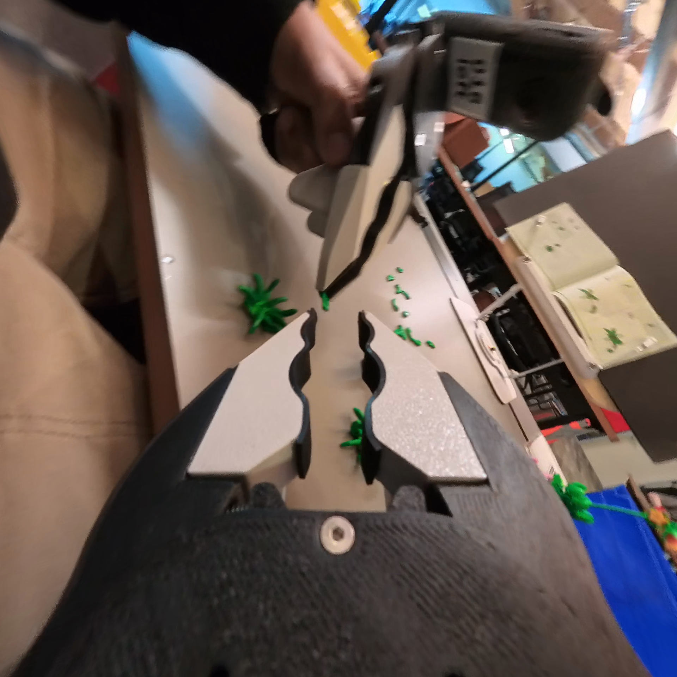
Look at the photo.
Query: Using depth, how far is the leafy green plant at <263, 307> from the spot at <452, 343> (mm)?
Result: 361 mm
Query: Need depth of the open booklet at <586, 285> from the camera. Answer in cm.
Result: 44.4 cm
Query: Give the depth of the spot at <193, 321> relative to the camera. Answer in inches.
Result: 5.6 in
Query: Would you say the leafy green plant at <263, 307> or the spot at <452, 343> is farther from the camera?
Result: the spot at <452, 343>
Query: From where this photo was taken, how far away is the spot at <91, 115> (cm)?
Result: 20.1 cm
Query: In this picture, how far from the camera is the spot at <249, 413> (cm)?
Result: 7.8 cm
